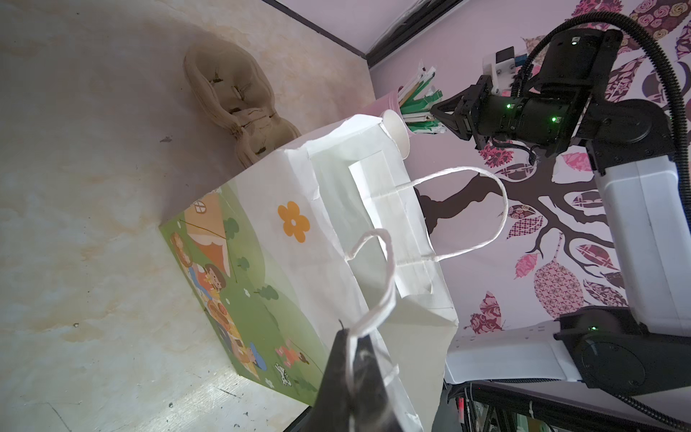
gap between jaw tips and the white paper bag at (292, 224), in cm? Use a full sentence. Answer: From the fingertips, the distance to the white paper bag at (292, 224) comes to 7.2 cm.
